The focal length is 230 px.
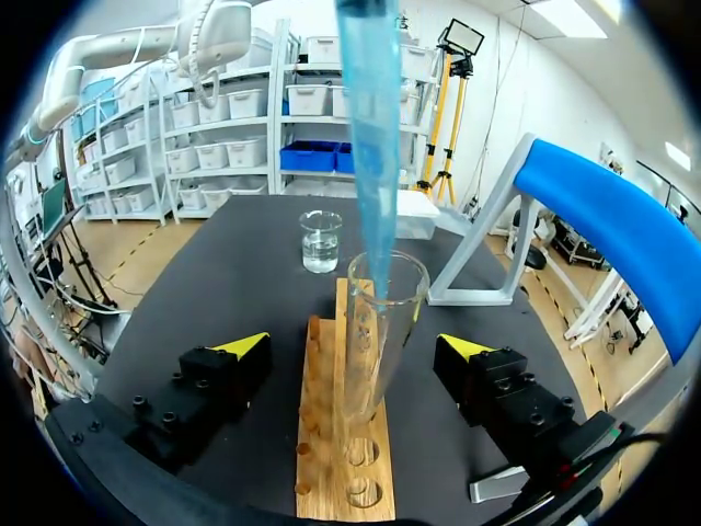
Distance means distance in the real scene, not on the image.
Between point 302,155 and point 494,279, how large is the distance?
153.1 centimetres

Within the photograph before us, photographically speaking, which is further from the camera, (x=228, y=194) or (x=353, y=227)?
(x=228, y=194)

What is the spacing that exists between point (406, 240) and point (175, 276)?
461 millimetres

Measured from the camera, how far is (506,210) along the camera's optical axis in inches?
91.60

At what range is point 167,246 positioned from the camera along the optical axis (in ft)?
5.21

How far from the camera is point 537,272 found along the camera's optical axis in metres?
1.80

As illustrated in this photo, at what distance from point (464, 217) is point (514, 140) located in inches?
93.97

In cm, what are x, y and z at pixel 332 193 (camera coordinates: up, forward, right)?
(52.9, 191.1, -19.3)

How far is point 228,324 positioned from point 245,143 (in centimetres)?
170.4

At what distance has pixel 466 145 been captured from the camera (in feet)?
6.54

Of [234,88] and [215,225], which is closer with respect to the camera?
[215,225]

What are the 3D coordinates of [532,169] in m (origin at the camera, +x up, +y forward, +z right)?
(0.096, 0.187, 0.197)

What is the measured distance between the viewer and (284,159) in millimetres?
1560

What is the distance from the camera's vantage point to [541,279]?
170.1cm

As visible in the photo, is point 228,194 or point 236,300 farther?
point 228,194

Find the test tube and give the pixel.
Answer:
(378, 318)

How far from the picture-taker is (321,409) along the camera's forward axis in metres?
0.18

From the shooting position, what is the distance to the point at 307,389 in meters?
0.20
